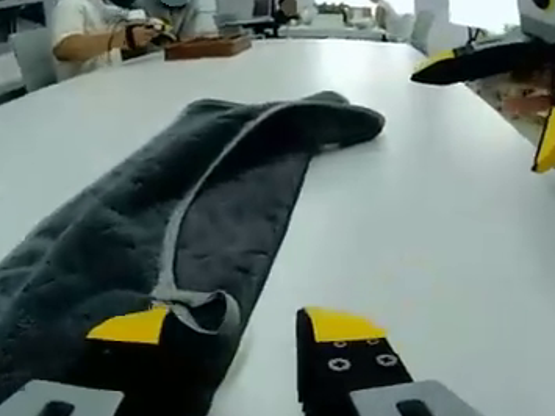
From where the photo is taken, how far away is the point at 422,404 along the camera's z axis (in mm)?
69

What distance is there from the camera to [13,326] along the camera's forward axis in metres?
0.116

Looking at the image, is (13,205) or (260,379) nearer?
(260,379)

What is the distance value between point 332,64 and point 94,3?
1.088 meters

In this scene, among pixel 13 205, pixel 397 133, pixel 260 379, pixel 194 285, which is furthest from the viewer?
pixel 397 133

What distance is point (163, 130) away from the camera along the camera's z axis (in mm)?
351

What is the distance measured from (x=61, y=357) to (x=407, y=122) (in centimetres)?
41.9

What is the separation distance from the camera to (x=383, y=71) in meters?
0.706

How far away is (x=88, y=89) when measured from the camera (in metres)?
0.666

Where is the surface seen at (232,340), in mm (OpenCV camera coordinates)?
(-17, 56, 131)

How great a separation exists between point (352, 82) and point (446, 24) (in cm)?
559.8

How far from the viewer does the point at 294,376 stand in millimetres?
128

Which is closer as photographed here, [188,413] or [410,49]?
[188,413]

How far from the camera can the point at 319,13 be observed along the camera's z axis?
10.402 ft

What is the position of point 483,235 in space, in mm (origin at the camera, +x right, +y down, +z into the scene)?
(144, 23, 199)

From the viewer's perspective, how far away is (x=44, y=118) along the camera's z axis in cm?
47.8

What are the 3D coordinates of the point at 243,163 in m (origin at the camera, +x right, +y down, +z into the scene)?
(-0.027, -0.034, 0.254)

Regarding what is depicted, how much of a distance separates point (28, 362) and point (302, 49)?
1190 millimetres

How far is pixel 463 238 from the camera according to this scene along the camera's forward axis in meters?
0.198

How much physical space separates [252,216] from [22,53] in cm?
151.1

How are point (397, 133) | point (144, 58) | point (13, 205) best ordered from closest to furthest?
point (13, 205) → point (397, 133) → point (144, 58)

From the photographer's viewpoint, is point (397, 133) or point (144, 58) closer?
point (397, 133)

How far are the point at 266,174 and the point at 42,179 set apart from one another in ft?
0.750
